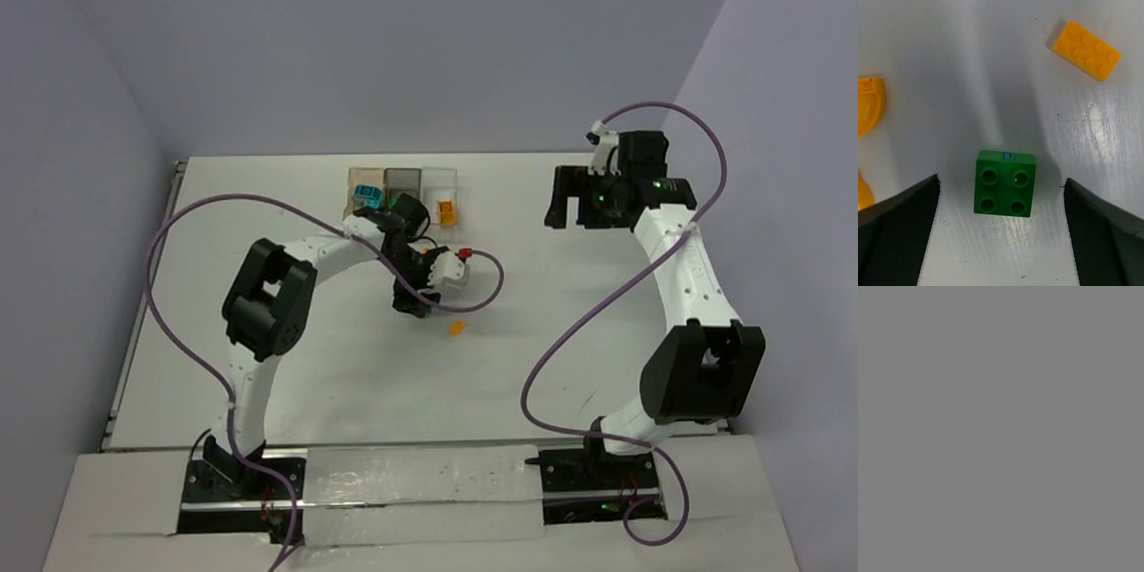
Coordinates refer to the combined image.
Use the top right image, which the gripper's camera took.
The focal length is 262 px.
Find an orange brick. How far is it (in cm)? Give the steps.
Location: (1086, 50)
Edges: (1061, 34), (1113, 69)
Apparent size = √((1113 - 1061)² + (69 - 34)²) = 63 px
Real size ≈ 3.2 cm
Depth = focal length × real size / apparent size = 262 × 3.2 / 63 = 13.3 cm
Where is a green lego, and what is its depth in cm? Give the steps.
Location: (1005, 184)
Edges: (1002, 214), (1007, 152)
Apparent size = √((1007 - 1002)² + (214 - 152)²) = 62 px
Real size ≈ 3.4 cm
Depth = focal length × real size / apparent size = 262 × 3.4 / 62 = 14.4 cm
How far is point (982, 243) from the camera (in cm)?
17.0
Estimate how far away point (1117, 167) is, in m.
0.156
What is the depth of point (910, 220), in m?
0.110
